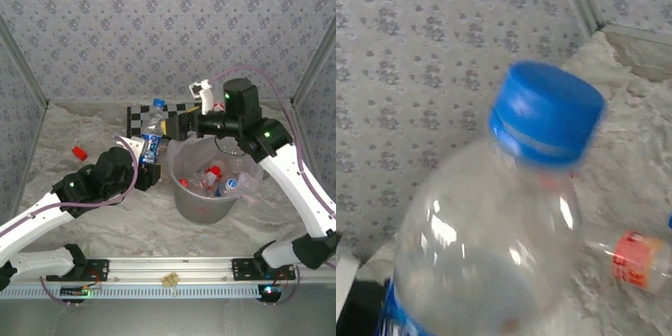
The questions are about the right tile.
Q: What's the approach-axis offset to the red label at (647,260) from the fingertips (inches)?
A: About 10.4 in.
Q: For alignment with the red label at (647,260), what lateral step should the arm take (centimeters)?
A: Should be 18.1 cm right.
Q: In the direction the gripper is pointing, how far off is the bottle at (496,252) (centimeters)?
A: Looks like 2.3 cm.
